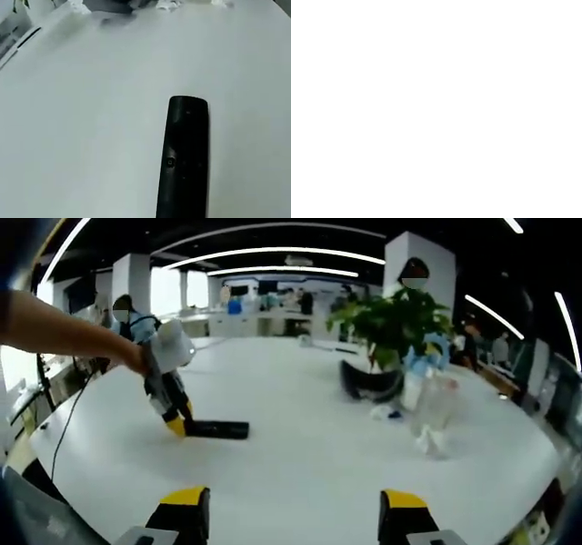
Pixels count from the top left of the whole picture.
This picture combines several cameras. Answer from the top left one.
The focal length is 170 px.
Between the black remote at (180, 179) and the spot at (150, 146), the object deeper in the scene is the spot at (150, 146).
The photo places the table at (62, 148) at a depth of 16.6 centimeters.
The camera sees the spot at (260, 58) at a depth of 19.9 centimeters.
The depth gap between the spot at (270, 190) and the farther spot at (217, 117) is 5.1 centimeters.
The distance between the camera and the spot at (126, 148) comes out to 15.0 centimeters.
Of the spot at (87, 79) and the spot at (134, 92), the one in front from the camera's view is the spot at (134, 92).
The 3D distance between the table at (62, 148) and the black remote at (180, 179) comes to 13.4 centimeters.
